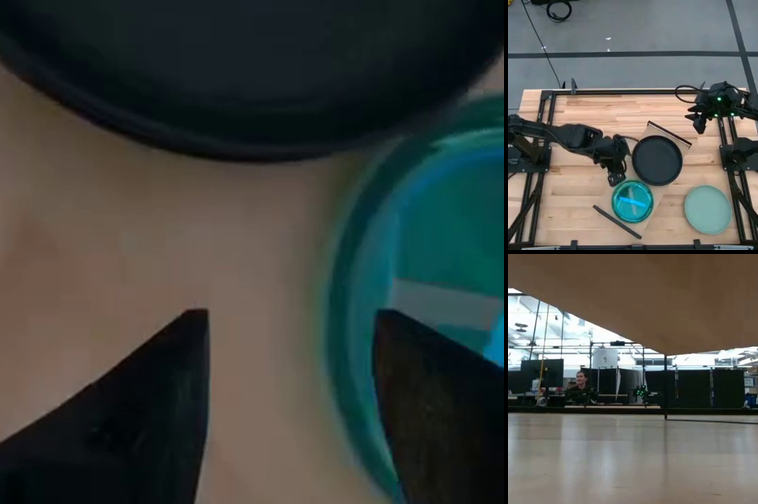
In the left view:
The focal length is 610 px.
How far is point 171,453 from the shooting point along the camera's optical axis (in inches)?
2.91

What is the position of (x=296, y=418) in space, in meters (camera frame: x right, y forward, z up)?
(0.014, 0.199, -0.054)

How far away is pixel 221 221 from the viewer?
0.637ft

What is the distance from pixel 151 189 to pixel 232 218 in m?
0.027

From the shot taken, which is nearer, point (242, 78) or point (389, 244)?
point (242, 78)

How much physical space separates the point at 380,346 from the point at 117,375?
0.144ft

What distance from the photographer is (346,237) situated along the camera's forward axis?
195 millimetres

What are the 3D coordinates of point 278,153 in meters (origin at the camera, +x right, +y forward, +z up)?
(0.007, 0.162, 0.026)

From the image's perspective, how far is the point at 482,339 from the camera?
21.6cm

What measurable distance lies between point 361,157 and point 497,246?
0.060 m

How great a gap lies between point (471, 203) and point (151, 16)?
124mm

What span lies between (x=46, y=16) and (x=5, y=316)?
0.198 metres

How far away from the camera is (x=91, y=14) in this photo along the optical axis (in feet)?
0.538

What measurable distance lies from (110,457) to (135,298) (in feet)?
0.424

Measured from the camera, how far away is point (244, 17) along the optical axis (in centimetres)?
18.5

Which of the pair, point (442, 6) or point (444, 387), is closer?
point (444, 387)

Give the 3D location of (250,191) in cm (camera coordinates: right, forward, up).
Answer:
(-0.1, 19.7, 2.0)

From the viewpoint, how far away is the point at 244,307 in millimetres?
195

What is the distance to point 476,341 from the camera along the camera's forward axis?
216mm

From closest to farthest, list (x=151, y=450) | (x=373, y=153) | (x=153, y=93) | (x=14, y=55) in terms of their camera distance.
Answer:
(x=151, y=450), (x=14, y=55), (x=153, y=93), (x=373, y=153)

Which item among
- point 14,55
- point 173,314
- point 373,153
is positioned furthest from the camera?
point 373,153

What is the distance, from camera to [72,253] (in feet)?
0.593

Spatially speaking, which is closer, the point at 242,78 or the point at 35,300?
the point at 242,78
